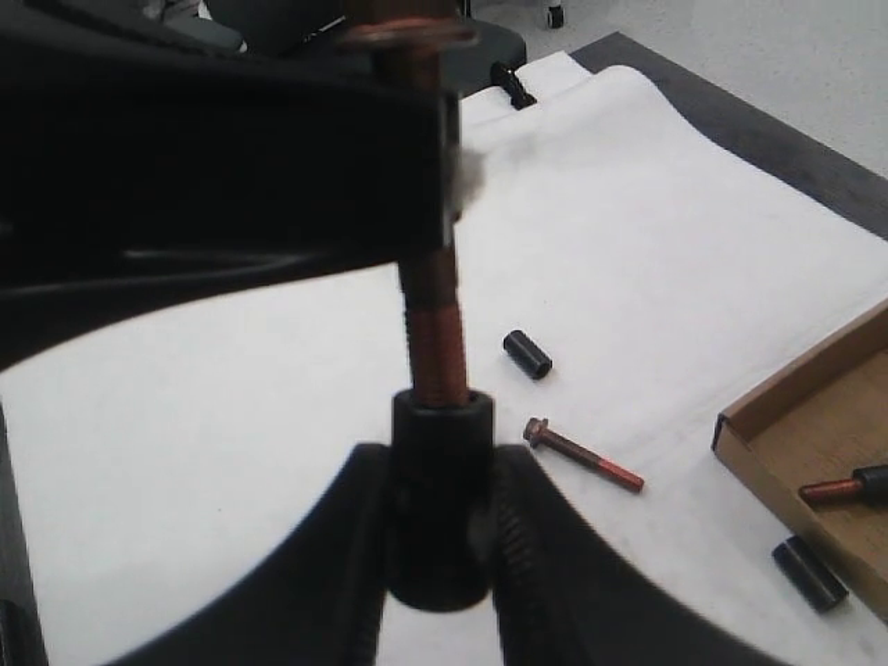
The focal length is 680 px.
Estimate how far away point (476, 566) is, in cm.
11.0
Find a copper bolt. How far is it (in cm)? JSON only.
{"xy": [537, 433], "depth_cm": 41.1}
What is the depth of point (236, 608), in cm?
6.9
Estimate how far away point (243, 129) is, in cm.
8.9
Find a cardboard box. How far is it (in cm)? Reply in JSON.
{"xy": [809, 426], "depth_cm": 40.0}
